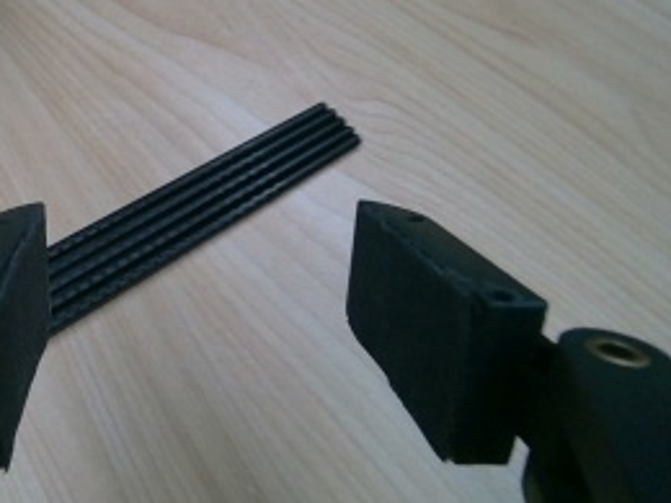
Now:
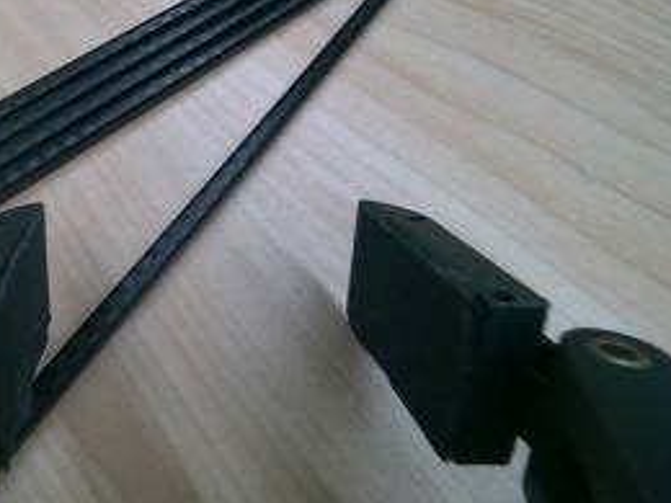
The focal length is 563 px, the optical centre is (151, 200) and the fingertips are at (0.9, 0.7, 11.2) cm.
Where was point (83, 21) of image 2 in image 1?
[103, 189]
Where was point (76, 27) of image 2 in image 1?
[97, 193]
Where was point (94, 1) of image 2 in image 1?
[111, 173]
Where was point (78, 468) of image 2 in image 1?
out of view
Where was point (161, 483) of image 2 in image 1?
out of view
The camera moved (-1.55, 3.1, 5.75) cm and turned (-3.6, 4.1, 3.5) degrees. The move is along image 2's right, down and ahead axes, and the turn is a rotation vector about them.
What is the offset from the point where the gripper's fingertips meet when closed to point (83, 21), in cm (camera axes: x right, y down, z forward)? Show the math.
Match in image 1: (103, 189)
Lens distortion: small
Corrected for the turn = (103, 189) rotated by (3.6, -4.1, -3.5) degrees = (60, 158)
Shift in y = 158 − 21 = 137 px
Pixels from centre = 158 − 200 = -42 px
Depth = (focal length × move down − pixels from centre × move ahead) / shift = (563 × 3.1 − (-42) × 5.75) / 137 = (1745.3 − (-241.5)) / 137 = 1986.8 / 137 = 14.5 cm
Right of the camera = (x − centre x) × depth / focal length = (83 − 151) × 14.5 / 563 = -1.8 cm
Down from the camera = (y − centre y) × depth / focal length = (21 − 200) × 14.5 / 563 = -4.6 cm
Offset = (right, down, depth) − fingertips = (-1.8, -4.6, 14.5) − (0.9, 0.7, 11.2) = (-2.7, -5.3, 3.3) cm
Between the fingers? no
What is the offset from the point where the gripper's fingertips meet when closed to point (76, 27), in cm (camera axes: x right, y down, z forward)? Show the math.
Match in image 1: (97, 193)
Lens distortion: small
Corrected for the turn = (97, 193) rotated by (3.6, -4.1, -3.5) degrees = (54, 162)
Shift in y = 162 − 27 = 135 px
Pixels from centre = 162 − 200 = -38 px
Depth = (focal length × move down − pixels from centre × move ahead) / shift = (563 × 3.1 − (-38) × 5.75) / 135 = (1745.3 − (-218.5)) / 135 = 1963.8 / 135 = 14.5 cm
Right of the camera = (x − centre x) × depth / focal length = (76 − 151) × 14.5 / 563 = -1.9 cm
Down from the camera = (y − centre y) × depth / focal length = (27 − 200) × 14.5 / 563 = -4.5 cm
Offset = (right, down, depth) − fingertips = (-1.9, -4.5, 14.5) − (0.9, 0.7, 11.2) = (-2.8, -5.2, 3.3) cm
Between the fingers? no
